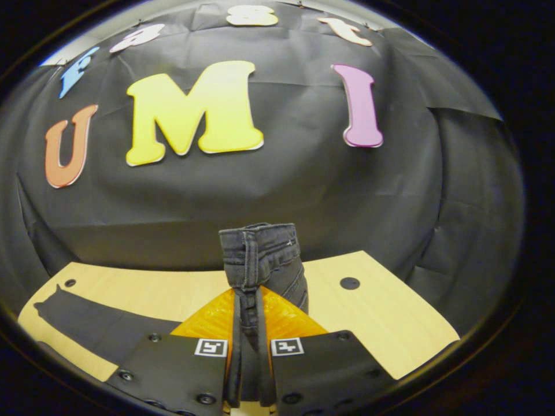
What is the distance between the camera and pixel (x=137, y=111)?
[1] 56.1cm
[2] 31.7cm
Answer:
[2] 31.7cm
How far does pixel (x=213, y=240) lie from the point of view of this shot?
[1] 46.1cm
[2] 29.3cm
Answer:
[1] 46.1cm
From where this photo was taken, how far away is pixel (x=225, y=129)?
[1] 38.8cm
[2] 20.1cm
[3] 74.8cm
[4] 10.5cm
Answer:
[1] 38.8cm
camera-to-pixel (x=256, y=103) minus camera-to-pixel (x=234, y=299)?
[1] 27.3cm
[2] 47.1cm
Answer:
[1] 27.3cm
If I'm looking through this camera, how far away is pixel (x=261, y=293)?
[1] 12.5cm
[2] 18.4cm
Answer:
[1] 12.5cm
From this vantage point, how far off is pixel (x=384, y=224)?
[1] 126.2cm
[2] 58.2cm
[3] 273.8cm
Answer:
[2] 58.2cm
